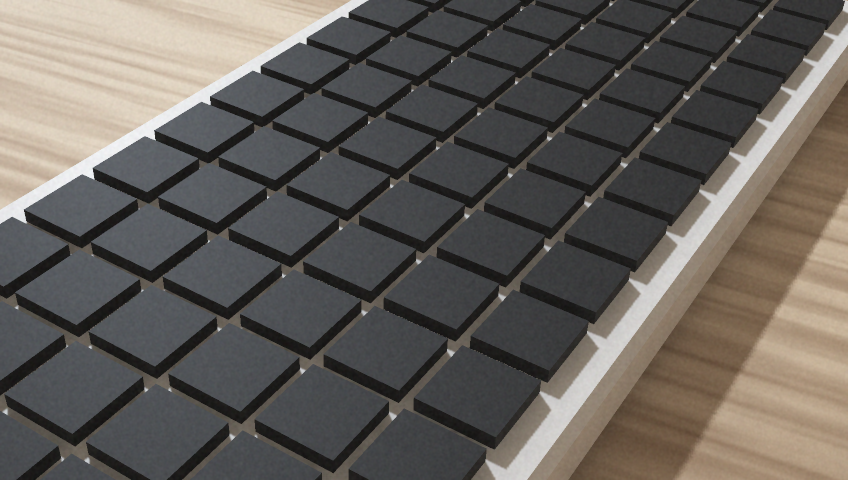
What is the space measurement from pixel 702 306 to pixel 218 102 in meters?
0.12

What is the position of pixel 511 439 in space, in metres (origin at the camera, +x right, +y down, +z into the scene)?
(0.015, 0.033, 0.186)

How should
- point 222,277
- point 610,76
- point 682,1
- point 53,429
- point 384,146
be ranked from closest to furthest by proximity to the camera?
point 53,429, point 222,277, point 384,146, point 610,76, point 682,1

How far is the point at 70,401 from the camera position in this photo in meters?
0.18

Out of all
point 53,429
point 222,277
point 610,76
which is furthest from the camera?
point 610,76

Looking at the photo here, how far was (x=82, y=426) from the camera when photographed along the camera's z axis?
0.18 metres

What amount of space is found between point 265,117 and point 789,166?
13.2 cm

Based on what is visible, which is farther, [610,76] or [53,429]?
[610,76]

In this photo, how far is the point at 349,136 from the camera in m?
0.26

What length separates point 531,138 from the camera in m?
0.26

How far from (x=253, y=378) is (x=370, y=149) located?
0.08m

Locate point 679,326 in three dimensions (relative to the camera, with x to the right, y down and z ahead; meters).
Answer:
(0.053, 0.018, 0.232)

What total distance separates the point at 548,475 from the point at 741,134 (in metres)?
0.12

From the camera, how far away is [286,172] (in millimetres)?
242

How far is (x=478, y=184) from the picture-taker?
9.49 inches

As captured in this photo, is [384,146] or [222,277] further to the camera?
[384,146]

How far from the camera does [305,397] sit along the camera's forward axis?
188 millimetres

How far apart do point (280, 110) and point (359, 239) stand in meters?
0.06

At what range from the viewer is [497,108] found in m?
0.27

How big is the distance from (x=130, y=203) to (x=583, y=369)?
10.0cm

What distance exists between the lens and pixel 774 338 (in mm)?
230

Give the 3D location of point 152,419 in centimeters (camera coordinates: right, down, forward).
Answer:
(-4.5, 2.9, 18.3)
